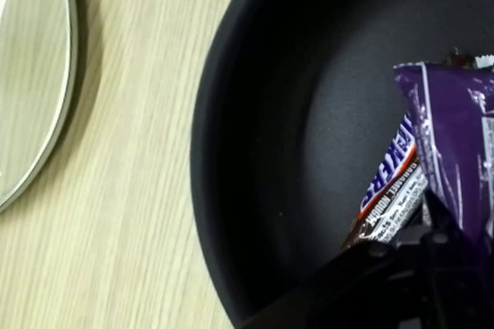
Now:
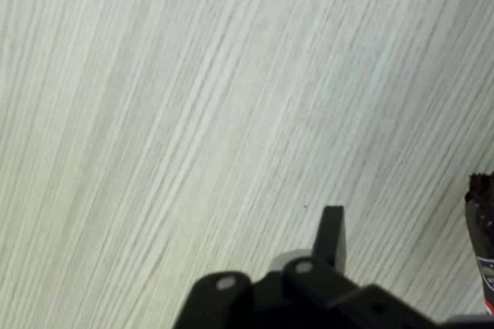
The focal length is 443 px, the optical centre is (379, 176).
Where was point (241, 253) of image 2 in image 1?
out of view
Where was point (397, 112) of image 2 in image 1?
out of view
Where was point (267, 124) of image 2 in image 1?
out of view
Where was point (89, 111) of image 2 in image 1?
out of view
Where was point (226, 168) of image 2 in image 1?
out of view
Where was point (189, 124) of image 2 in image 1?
out of view
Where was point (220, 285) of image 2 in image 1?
on the gripper
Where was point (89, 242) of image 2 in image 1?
out of view
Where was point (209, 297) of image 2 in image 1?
on the gripper
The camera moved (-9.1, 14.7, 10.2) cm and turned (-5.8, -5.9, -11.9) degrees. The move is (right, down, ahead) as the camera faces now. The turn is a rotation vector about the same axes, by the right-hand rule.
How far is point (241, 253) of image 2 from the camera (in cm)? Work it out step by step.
Match in image 1: out of view, so can't triangulate
Estimated depth ≈ 22.9 cm
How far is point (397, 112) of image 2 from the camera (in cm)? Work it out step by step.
Match in image 1: out of view, so can't triangulate
Estimated depth ≈ 19.6 cm
